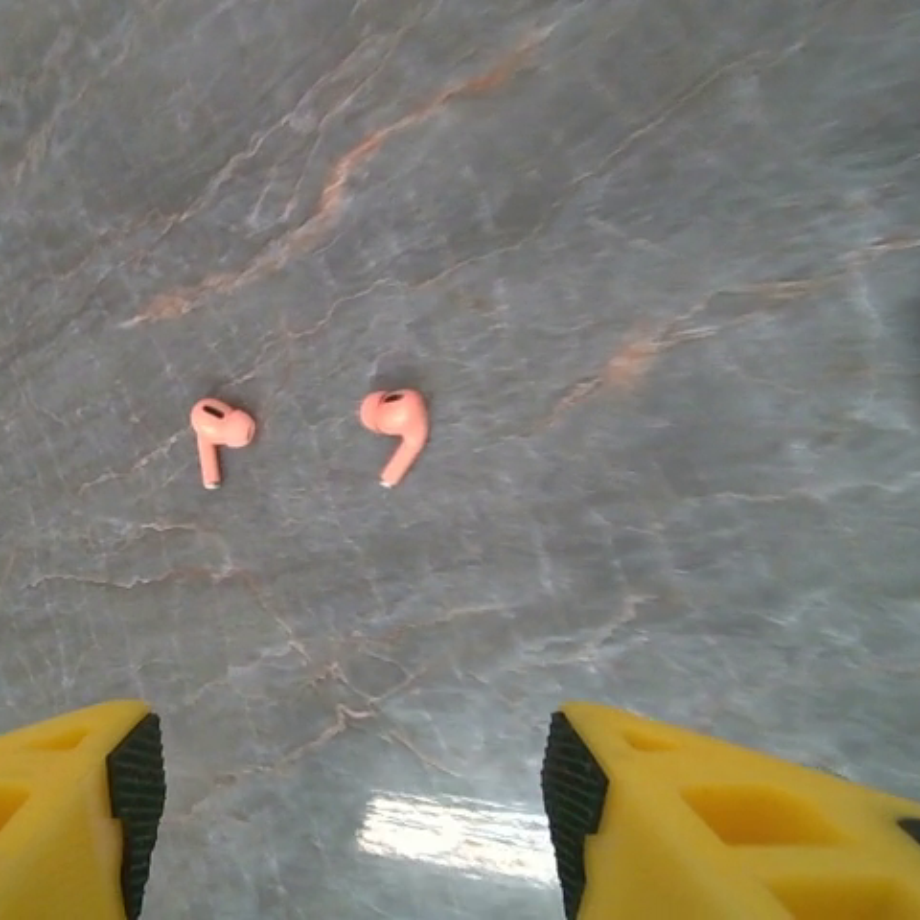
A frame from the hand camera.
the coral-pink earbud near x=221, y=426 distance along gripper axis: 17.2 centimetres
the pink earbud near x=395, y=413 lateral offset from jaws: right by 1.4 centimetres
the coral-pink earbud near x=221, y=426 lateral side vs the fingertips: left
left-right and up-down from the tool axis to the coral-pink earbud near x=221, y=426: left by 4.6 centimetres; down by 3.4 centimetres
